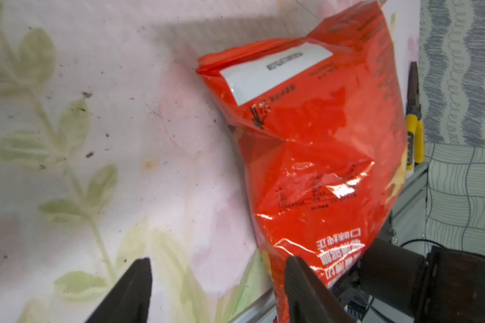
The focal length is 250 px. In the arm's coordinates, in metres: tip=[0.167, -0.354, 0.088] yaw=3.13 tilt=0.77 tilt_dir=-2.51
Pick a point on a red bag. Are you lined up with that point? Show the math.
Red bag: pixel (309, 99)
Where the gripper would land, going straight down: (149, 218)
Gap right in the picture ≈ 0.062 m
Gap up in the picture ≈ 0.065 m
Picture right, in the arm's axes = (cos(yaw), sin(yaw)) = (cos(3.13), sin(3.13)) = (-1.000, 0.012)
Picture up, in the arm's axes = (-sin(yaw), cos(yaw)) = (-0.012, -1.000)
Move = gap right × picture right + gap up × picture up = 0.062 × (-1.000, 0.012) + 0.065 × (-0.012, -1.000) = (-0.063, -0.064) m
Goal = tip + move = (0.167, -0.354) + (-0.063, -0.064) = (0.104, -0.418) m
Length of the move = √((-0.063)² + (-0.064)²) = 0.090 m
Lined up (within 0.02 m)? 0.090 ≥ 0.02, so no
